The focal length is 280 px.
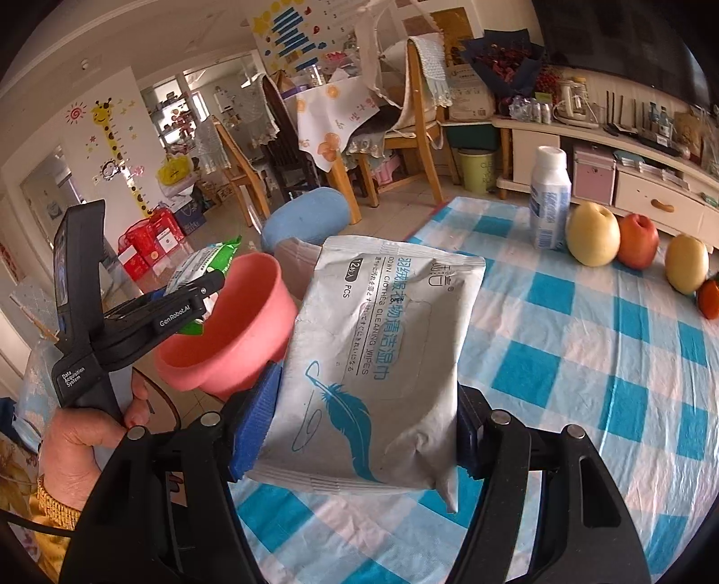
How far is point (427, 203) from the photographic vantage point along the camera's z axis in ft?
4.737

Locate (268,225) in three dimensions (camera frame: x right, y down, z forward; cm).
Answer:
(-20.0, -15.6, 60.4)

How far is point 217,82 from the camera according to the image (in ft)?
12.030

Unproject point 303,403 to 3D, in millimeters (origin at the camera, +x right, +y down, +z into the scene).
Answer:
(-20, 43, 100)

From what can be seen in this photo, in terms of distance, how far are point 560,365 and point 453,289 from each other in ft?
0.572

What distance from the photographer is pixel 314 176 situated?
1.385 m

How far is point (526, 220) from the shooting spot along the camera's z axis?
363 millimetres

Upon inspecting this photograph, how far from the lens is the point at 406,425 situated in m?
0.085

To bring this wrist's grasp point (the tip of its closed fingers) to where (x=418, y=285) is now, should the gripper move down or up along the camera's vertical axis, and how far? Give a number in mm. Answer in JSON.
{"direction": "up", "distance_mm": 40}

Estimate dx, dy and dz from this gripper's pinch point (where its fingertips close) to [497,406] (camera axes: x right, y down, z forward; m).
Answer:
(0.115, 0.056, 0.061)

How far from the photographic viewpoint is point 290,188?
5.398 feet

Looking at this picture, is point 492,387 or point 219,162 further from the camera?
point 219,162

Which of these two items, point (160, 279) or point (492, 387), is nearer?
point (492, 387)

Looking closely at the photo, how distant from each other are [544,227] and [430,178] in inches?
43.15

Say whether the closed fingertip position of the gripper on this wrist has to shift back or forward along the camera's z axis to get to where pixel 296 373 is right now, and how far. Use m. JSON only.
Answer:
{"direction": "back", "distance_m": 0.020}

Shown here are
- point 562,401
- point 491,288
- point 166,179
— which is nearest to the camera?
point 562,401

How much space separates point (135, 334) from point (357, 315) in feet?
0.417

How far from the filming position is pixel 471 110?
44.12 inches

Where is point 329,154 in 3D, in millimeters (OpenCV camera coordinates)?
(-123, -667, 1202)

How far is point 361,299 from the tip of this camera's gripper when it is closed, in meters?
0.034

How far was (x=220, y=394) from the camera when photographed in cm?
28.7

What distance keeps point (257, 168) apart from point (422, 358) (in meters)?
1.792

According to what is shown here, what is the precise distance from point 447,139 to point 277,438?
1631 mm

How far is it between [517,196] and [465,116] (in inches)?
20.12

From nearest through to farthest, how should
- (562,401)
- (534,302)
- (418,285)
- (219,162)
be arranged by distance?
1. (418,285)
2. (562,401)
3. (534,302)
4. (219,162)

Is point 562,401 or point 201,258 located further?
point 201,258

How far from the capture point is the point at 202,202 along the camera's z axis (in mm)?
2814
